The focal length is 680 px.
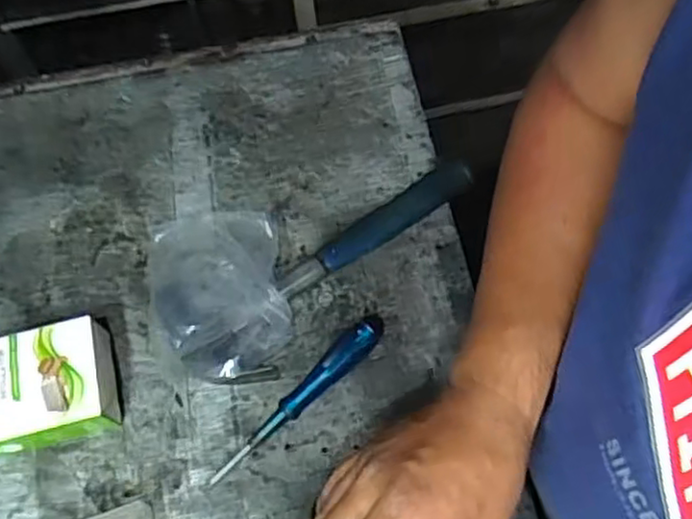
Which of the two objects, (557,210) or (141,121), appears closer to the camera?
(557,210)

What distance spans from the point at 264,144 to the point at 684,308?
1.708 ft

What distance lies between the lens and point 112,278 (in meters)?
0.668

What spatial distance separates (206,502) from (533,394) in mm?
311

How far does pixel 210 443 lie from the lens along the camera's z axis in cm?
59.2

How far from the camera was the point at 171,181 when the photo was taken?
713mm

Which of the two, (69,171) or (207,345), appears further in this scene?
(69,171)

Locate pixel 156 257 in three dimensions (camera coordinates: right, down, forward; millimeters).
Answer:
(-189, -2, 673)

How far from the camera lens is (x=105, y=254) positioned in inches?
26.72

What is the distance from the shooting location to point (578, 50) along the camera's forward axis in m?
0.392

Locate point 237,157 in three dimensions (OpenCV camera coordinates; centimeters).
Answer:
(-11.6, -11.0, 72.3)

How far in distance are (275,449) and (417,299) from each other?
0.189 meters

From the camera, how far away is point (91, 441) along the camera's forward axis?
23.46 inches

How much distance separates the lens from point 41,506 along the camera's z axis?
577 mm

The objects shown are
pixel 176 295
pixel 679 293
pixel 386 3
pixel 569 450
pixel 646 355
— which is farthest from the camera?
pixel 386 3

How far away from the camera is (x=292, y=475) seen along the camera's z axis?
581 millimetres

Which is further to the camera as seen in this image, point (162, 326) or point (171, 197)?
point (171, 197)

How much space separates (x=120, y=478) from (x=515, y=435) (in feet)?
1.189

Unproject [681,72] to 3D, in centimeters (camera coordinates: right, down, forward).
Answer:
(13.4, -7.5, 26.9)

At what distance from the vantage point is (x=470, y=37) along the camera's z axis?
161.1 centimetres

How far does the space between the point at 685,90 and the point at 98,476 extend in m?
0.537

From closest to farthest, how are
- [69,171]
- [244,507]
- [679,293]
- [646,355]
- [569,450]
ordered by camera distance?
[679,293]
[646,355]
[569,450]
[244,507]
[69,171]

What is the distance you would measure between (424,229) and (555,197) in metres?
0.256
